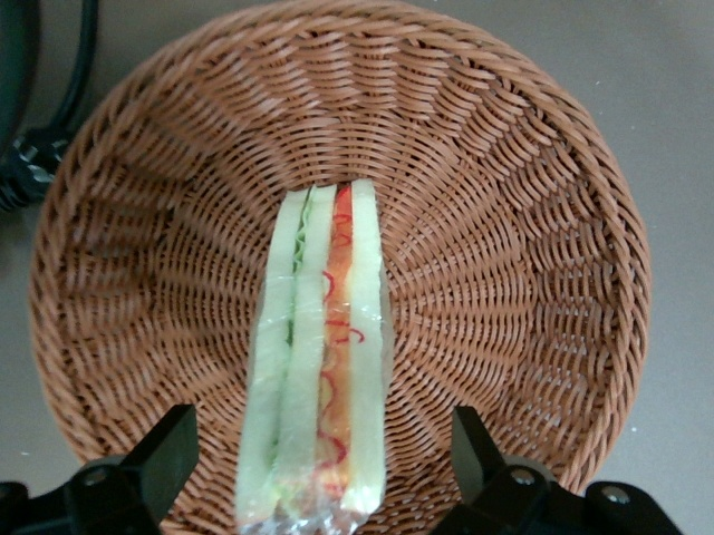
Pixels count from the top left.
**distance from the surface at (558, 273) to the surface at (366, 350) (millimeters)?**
Approximately 126 mm.

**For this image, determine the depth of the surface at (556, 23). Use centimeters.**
It's roughly 24.0 cm from the lens.

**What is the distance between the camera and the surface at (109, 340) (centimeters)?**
Its depth is about 22.5 cm.

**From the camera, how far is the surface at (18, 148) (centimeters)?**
The surface at (18, 148) sits about 21.6 cm away.

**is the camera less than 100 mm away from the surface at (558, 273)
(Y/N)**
N

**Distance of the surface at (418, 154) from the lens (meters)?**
Approximately 0.232 m.

